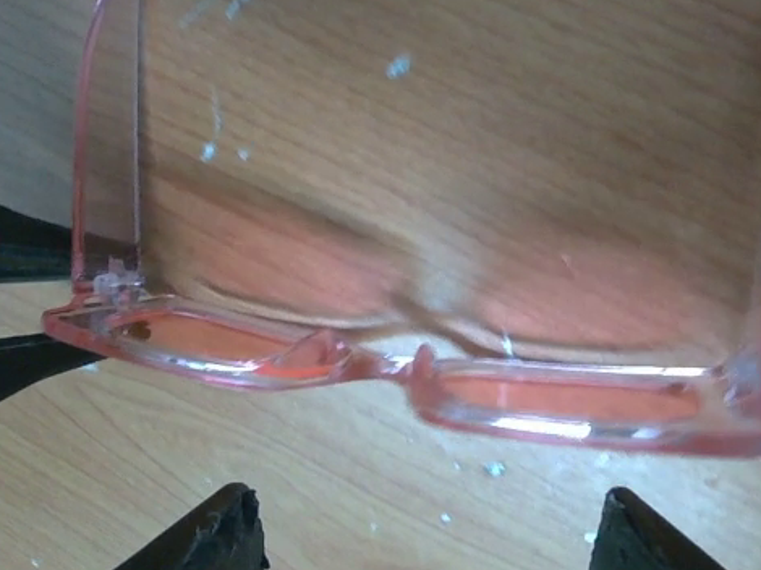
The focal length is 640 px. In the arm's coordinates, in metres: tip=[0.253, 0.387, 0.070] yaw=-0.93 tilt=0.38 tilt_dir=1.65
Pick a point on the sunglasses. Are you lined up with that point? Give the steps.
Sunglasses: at (548, 392)
Where the gripper would land: (510, 366)
Gap right in the image ~ 0.009 m
Gap up in the image ~ -0.005 m
Image right, in the arm's axes = (cos(yaw), sin(yaw)) = (cos(-0.93), sin(-0.93)) = (0.598, -0.802)
Image up, in the arm's axes = (-sin(yaw), cos(yaw)) = (0.802, 0.598)
Move = gap right * image right + gap up * image up = 0.009 * (0.598, -0.802) + (-0.005) * (0.802, 0.598) = (0.001, -0.010) m
Target = tip + move = (0.253, 0.387) + (0.001, -0.010) = (0.254, 0.377) m
Length of the move = sqrt(0.001**2 + (-0.010)**2) = 0.010 m
Lined up (within 0.02 m)? 0.010 < 0.02, so yes
